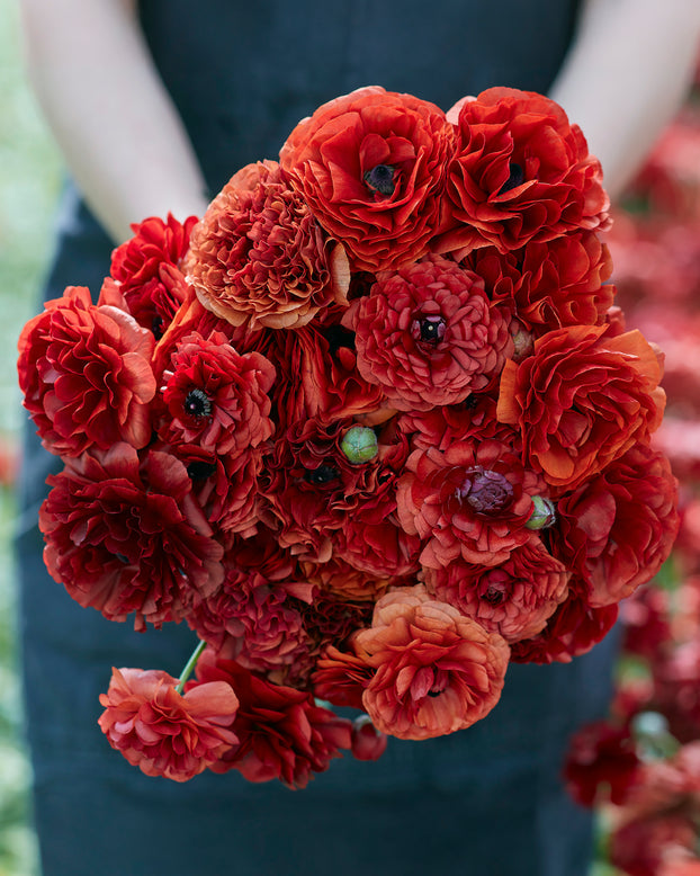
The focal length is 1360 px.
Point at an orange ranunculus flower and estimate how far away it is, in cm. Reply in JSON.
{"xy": [373, 173], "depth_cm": 59.3}
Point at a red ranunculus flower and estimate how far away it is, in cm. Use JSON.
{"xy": [129, 536], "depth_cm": 60.6}
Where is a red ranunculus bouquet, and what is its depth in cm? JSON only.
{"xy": [357, 436], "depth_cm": 60.4}
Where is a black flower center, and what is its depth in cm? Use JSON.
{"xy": [485, 491], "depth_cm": 58.7}
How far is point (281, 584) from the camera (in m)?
0.641
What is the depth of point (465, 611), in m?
0.614
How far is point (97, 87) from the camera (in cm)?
80.6
